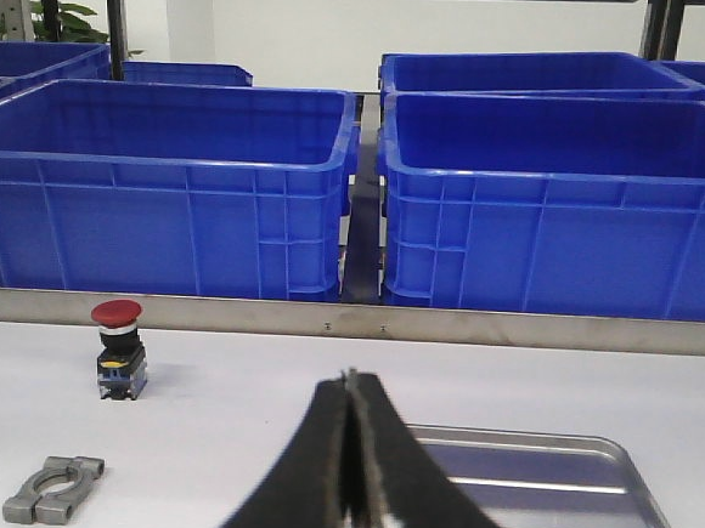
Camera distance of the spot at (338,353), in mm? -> 576 mm, roughly.
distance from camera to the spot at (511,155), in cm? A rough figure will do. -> 84 cm from the camera.
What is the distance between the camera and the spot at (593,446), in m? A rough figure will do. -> 0.45 m from the camera.
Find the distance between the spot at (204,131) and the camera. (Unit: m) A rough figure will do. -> Roughly 0.84 m.
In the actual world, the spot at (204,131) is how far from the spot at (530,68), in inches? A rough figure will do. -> It's about 24 in.
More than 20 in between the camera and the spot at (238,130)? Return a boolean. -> True
